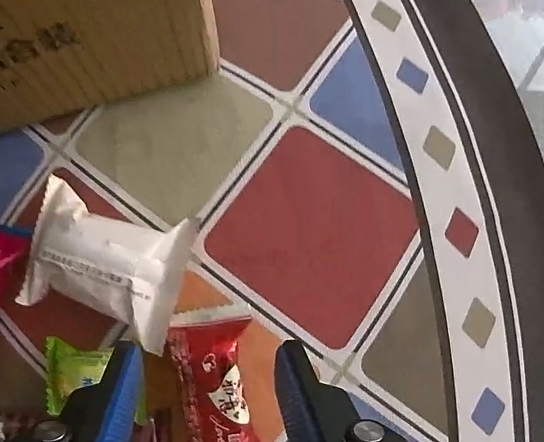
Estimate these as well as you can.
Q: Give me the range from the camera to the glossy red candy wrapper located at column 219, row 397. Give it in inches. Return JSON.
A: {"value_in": 5.1}
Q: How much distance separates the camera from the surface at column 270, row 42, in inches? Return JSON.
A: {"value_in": 7.3}
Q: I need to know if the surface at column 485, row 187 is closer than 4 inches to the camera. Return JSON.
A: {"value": false}
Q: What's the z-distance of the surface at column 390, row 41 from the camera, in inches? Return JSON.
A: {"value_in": 7.4}
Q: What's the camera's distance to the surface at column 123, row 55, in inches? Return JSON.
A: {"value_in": 5.6}
